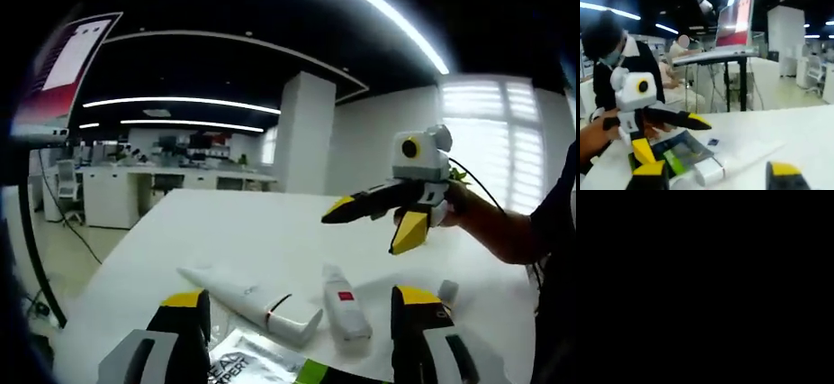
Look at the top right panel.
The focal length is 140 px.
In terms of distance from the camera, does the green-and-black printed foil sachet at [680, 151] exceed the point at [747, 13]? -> nope
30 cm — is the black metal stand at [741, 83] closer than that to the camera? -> nope
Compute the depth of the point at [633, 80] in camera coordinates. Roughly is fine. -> 22 cm
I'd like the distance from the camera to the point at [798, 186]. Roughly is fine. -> 5 cm
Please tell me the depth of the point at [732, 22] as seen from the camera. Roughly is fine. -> 54 cm
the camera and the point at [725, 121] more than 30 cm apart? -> yep
